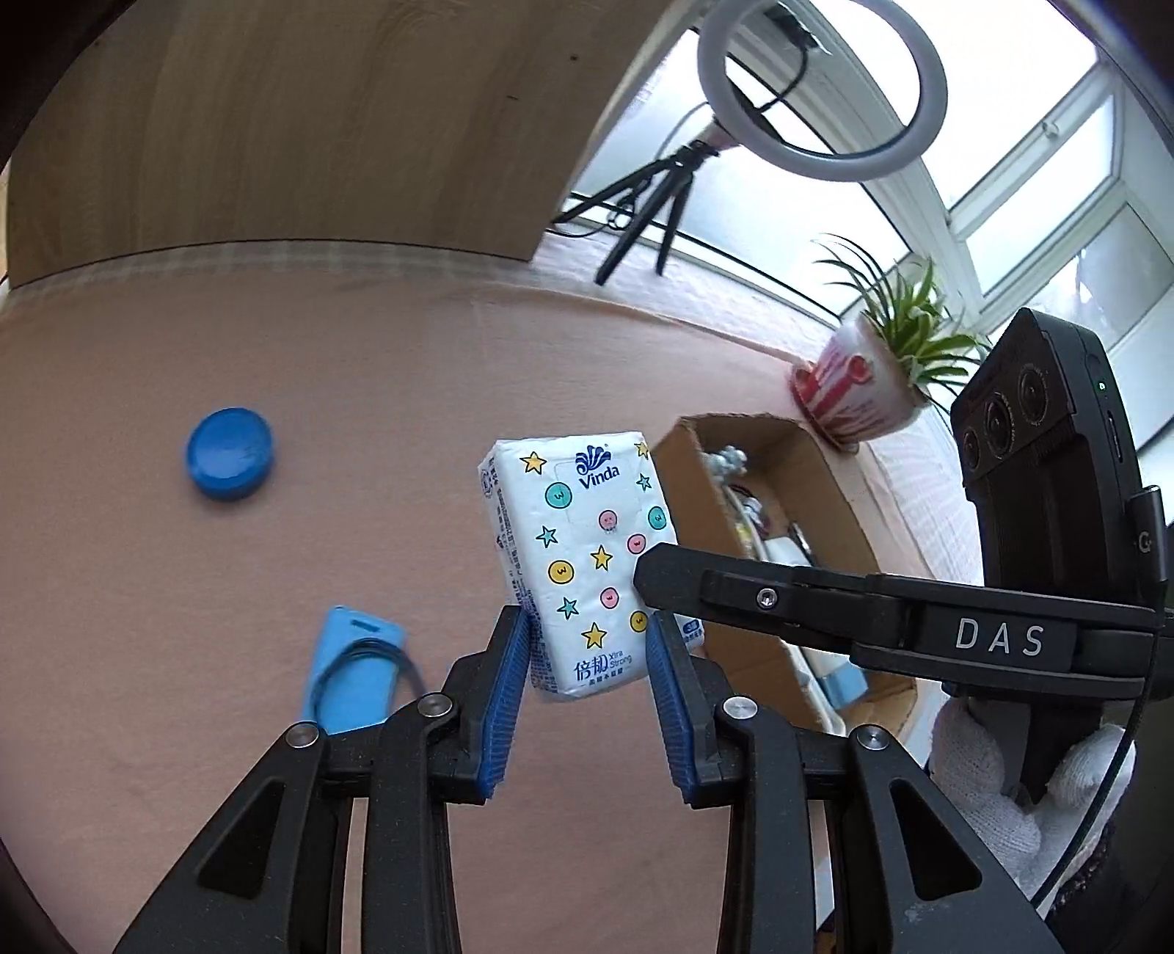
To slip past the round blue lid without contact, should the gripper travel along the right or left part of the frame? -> Right.
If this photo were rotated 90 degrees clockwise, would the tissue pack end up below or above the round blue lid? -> Below.
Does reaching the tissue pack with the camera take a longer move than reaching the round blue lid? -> No.
